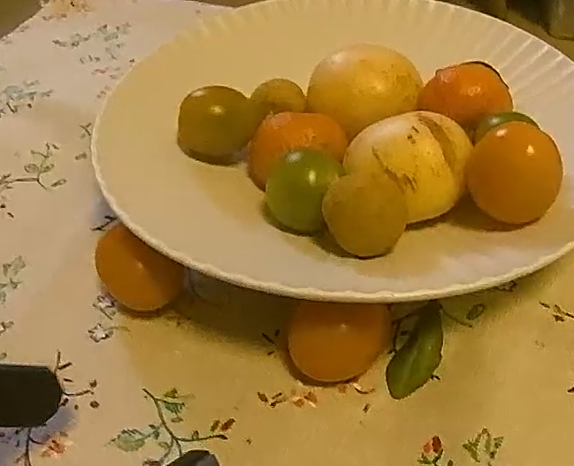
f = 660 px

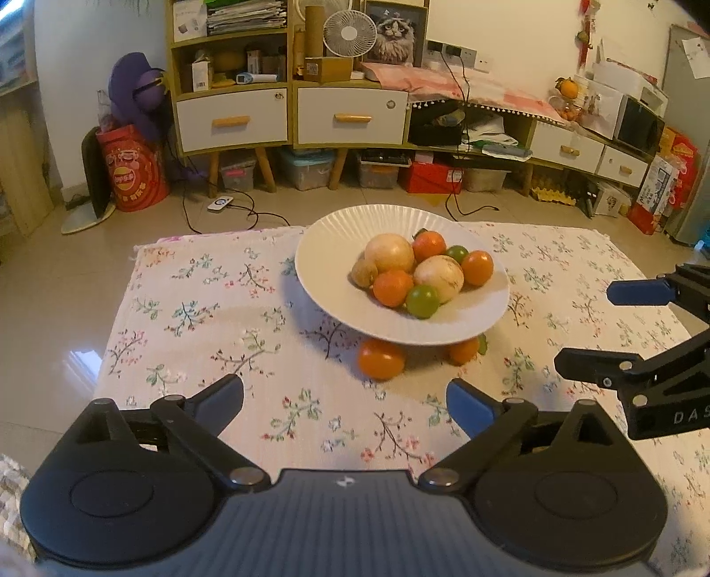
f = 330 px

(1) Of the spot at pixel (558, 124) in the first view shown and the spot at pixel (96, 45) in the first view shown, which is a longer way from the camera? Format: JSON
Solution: {"answer": "spot at pixel (96, 45) in the first view shown"}
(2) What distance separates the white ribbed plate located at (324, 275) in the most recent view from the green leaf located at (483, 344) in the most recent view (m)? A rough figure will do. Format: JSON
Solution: {"answer_m": 0.16}
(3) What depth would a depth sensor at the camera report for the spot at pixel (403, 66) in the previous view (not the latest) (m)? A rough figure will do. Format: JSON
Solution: {"answer_m": 0.27}
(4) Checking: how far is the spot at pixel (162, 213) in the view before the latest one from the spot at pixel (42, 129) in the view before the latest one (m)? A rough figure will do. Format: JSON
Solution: {"answer_m": 0.15}
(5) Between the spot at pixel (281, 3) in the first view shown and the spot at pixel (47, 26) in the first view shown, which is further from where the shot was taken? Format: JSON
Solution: {"answer": "spot at pixel (47, 26) in the first view shown"}
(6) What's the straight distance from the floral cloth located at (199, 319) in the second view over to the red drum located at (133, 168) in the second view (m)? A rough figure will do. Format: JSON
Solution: {"answer_m": 1.04}
